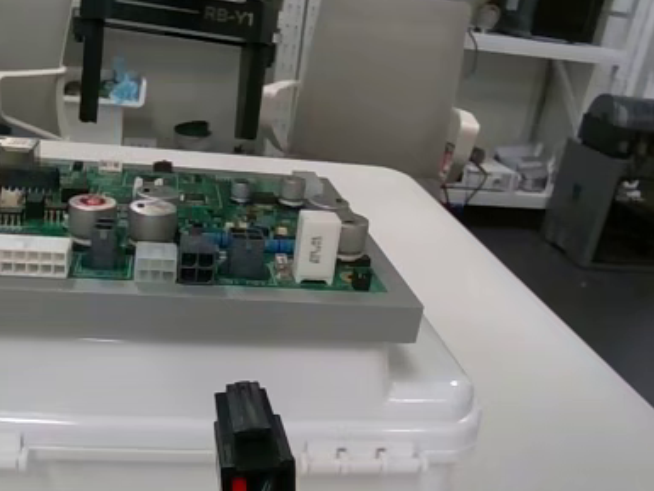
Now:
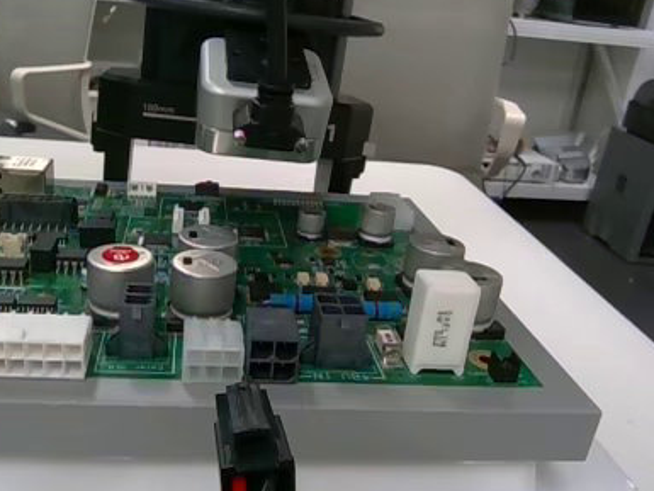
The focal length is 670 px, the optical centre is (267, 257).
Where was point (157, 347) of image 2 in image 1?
[117, 261]
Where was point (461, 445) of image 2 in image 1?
[326, 328]
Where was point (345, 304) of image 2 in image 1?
[250, 233]
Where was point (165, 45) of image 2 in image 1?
moved
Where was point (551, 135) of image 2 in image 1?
[511, 145]
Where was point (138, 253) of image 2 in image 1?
[105, 200]
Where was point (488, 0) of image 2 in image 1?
[445, 15]
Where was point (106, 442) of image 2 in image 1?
[81, 319]
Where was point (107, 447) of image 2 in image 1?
[82, 323]
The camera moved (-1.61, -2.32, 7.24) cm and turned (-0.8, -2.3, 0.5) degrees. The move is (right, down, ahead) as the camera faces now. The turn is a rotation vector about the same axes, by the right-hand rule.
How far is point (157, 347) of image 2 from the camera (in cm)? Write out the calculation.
Match in image 1: (117, 261)
Lens distortion: small
Without the rotation = (117, 261) rotated by (0.8, 2.3, -0.5) degrees = (145, 253)
Shift in y = 253 - 347 = -94 px
Pixels from centre = 253 - 257 = -4 px
Depth = (focal length · move down - pixels from centre · move ahead) / shift = (670 · (-2.32) - (-4) · 7.24) / (-94) = (-1554.4 - (-28.96)) / (-94) = -1525.44 / (-94) = 16.2 cm
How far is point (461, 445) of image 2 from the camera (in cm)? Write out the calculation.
Match in image 1: (326, 328)
Lens distortion: small
Without the rotation = (326, 328) rotated by (0.8, 2.3, -0.5) degrees = (354, 318)
Shift in y = 318 - 445 = -127 px
Pixels from centre = 318 - 257 = 61 px
Depth = (focal length · move down - pixels from centre · move ahead) / shift = (670 · (-2.32) - 61 · 7.24) / (-127) = (-1554.4 - 441.64) / (-127) = -1996.04 / (-127) = 15.7 cm
